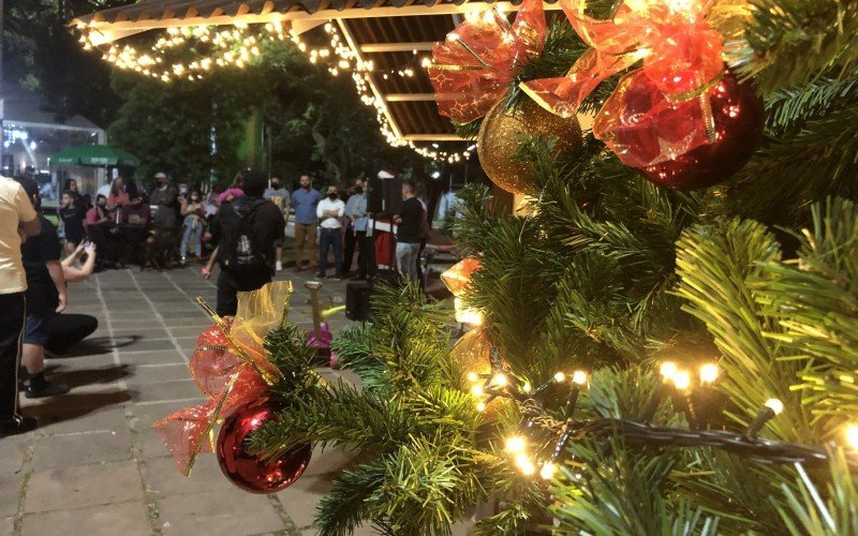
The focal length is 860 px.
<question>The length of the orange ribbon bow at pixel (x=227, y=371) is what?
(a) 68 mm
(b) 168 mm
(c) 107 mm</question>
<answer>(b) 168 mm</answer>
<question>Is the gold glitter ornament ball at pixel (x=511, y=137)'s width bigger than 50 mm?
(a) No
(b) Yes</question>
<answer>(b) Yes</answer>
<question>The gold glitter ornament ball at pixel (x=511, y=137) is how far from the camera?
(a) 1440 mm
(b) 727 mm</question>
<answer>(b) 727 mm</answer>
